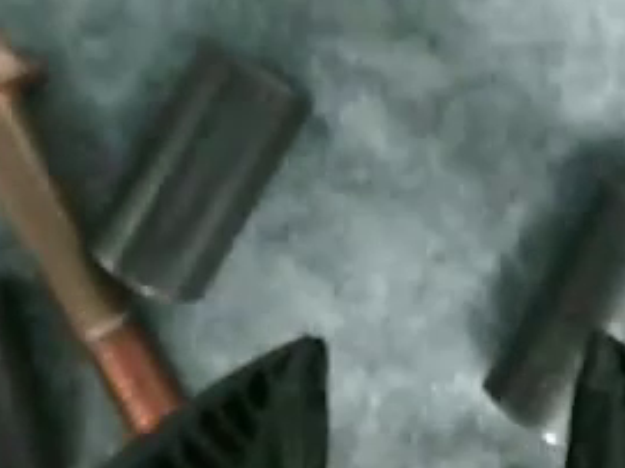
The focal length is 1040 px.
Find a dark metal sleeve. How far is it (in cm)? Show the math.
Position in the image: (224, 130)
Endpoints: (132, 289), (261, 65)
Apparent size = sqrt((261 - 132)^2 + (289 - 65)^2) = 258 px
True size ≈ 3.5 cm
Distance from the camera = focal length * true size / apparent size = 1040 * 3.5 / 258 = 14.1 cm
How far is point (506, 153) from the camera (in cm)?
14.9
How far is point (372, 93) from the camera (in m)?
0.151
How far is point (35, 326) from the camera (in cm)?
15.4
